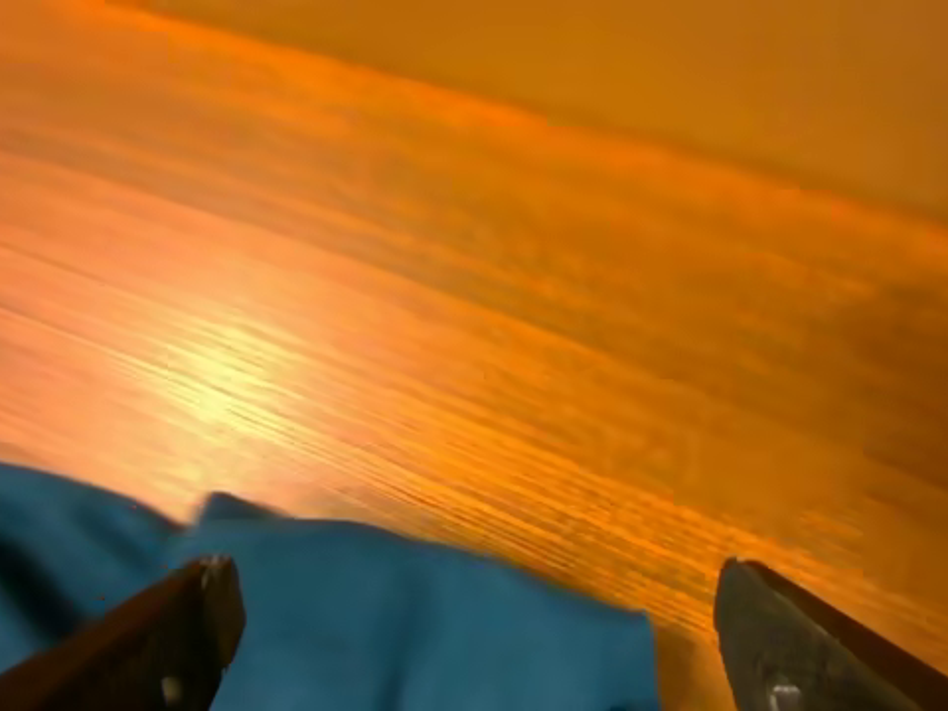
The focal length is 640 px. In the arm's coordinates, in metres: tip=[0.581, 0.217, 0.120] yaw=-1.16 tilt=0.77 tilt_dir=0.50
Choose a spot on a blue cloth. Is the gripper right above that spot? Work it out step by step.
Blue cloth: at (401, 625)
Spot straight below the gripper: (512, 583)
Error right in the picture ≈ -0.038 m
Error up in the picture ≈ -0.014 m
Picture right, in the arm's axes = (cos(yaw), sin(yaw)) = (cos(-1.16), sin(-1.16)) = (0.399, -0.917)
Picture up, in the arm's axes = (-sin(yaw), cos(yaw)) = (0.917, 0.399)
Move = error right · picture right + error up · picture up = -0.038 · (0.399, -0.917) + (-0.014) · (0.917, 0.399) = (-0.028, 0.029) m
Target = tip + move = (0.581, 0.217) + (-0.028, 0.029) = (0.553, 0.246) m
Length of the move = √((-0.028)² + 0.029²) = 0.040 m
Lined up (within 0.02 m)? 0.040 ≥ 0.02, so no
